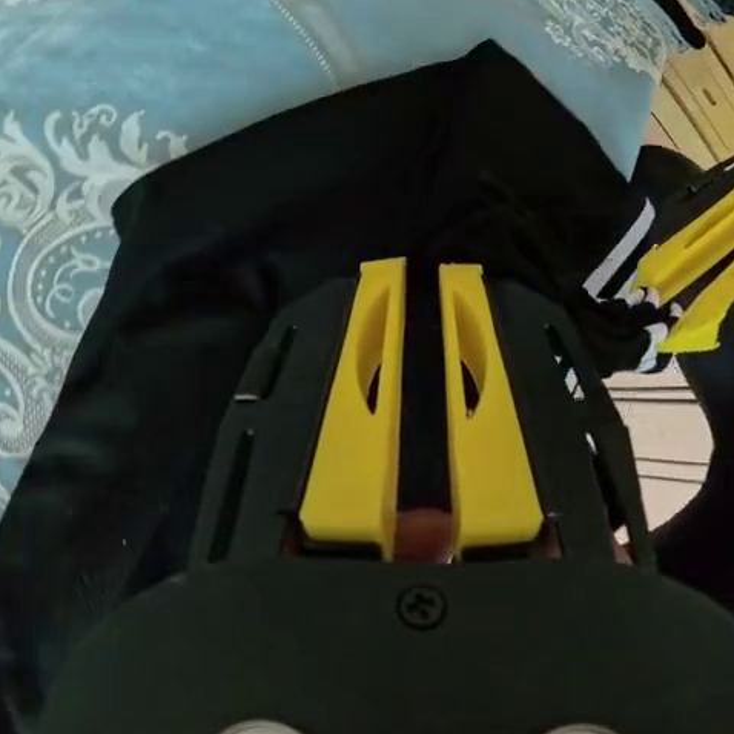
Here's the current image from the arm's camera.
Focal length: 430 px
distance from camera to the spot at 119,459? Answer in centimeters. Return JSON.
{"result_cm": 21.1}

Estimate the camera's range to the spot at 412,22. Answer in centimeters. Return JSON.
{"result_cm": 33.7}

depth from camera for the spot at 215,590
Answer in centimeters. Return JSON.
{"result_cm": 5.8}

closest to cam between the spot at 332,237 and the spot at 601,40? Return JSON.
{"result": "spot at 332,237"}

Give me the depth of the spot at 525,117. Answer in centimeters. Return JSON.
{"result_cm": 31.6}

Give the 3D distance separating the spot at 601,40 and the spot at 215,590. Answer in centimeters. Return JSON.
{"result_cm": 74.3}

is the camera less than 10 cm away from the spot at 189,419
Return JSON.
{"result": false}

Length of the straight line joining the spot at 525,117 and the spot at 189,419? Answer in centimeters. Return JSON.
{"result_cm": 34.8}

